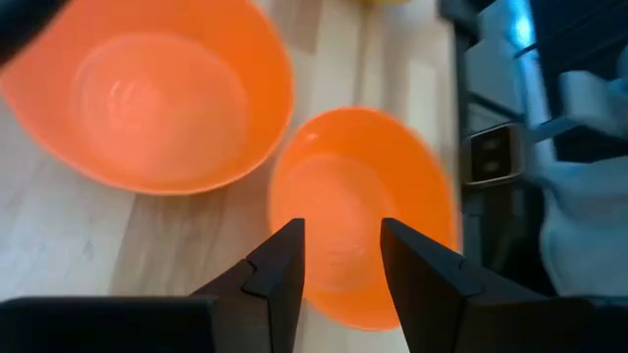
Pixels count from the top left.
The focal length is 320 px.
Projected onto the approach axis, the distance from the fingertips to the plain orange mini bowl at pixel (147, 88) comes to 8.4 centimetres.
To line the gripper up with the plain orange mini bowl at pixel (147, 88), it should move 10.4 centimetres left and 4.3 centimetres up.
